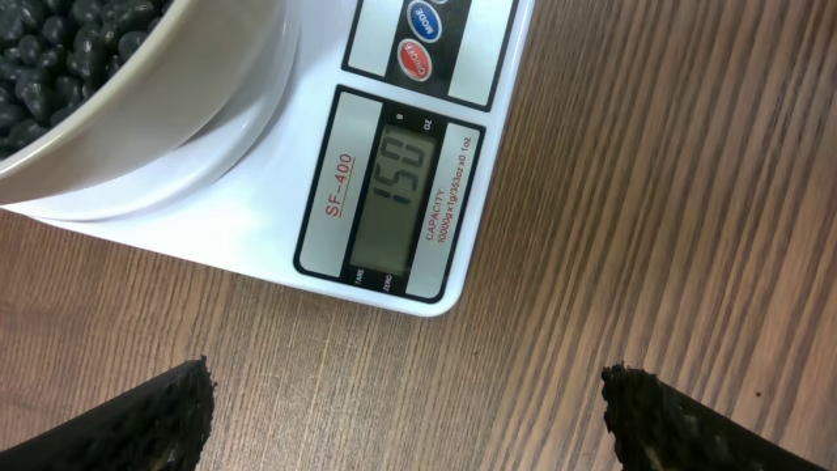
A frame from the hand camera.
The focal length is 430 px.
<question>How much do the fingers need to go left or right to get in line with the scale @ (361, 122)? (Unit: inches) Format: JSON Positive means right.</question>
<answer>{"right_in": -0.8}</answer>
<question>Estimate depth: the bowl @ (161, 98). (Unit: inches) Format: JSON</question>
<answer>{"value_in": 3.1}</answer>
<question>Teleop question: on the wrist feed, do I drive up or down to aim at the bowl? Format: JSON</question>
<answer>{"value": "up"}</answer>
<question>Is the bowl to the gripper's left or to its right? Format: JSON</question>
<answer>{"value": "left"}</answer>
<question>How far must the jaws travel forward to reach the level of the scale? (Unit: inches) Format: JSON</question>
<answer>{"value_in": 3.2}</answer>
